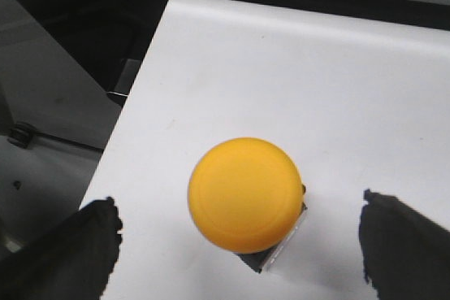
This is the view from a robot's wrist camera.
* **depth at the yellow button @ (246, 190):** 0.129 m.
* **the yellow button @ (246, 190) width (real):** 0.037 m.
